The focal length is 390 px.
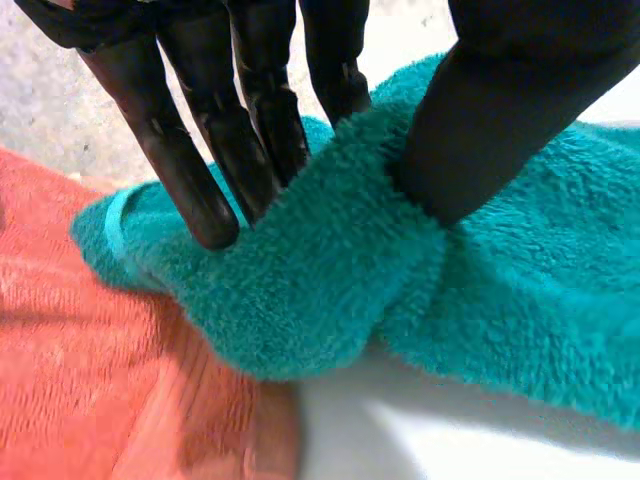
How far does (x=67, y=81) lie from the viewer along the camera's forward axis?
51.3 cm

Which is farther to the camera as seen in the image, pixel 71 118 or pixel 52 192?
pixel 71 118

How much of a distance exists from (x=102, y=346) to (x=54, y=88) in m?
0.484

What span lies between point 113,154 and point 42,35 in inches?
6.31

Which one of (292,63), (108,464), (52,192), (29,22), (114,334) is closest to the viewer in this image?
(108,464)

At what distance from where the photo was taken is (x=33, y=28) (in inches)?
19.13

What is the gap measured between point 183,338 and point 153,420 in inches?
1.56

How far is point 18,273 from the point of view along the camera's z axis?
0.564 ft

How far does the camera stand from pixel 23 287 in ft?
0.563

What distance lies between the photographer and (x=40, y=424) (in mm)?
156

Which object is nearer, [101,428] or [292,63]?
[101,428]

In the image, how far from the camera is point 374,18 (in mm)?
681

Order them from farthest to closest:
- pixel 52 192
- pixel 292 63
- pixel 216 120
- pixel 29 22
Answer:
pixel 292 63
pixel 29 22
pixel 52 192
pixel 216 120

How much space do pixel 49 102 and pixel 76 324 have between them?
468 millimetres

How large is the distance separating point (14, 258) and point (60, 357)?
5.6 centimetres

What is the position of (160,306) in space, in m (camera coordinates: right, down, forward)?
(-0.079, 0.031, 0.194)

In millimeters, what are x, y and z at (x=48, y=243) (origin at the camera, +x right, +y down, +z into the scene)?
(-146, 0, 209)

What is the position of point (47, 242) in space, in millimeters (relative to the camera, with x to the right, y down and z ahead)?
(-147, 0, 209)

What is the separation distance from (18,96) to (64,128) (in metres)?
0.058

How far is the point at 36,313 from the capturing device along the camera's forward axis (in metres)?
0.173

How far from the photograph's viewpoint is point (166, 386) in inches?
6.75

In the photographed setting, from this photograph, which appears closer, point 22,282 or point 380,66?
point 22,282

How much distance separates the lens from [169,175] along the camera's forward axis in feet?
0.395
